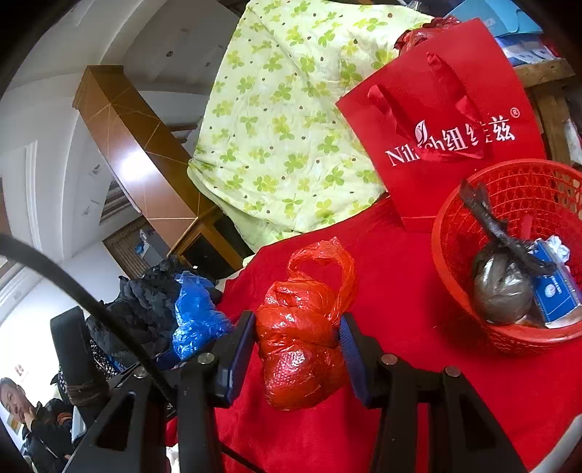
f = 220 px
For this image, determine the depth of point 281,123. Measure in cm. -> Roughly 100.1 cm.
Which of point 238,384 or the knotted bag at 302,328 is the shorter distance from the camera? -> Point 238,384, I think.
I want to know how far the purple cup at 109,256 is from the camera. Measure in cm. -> I'd need a view that shows the purple cup, and this one doesn't.
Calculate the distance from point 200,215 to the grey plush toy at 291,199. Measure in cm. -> I'd need a view that shows the grey plush toy, and this one doesn't.
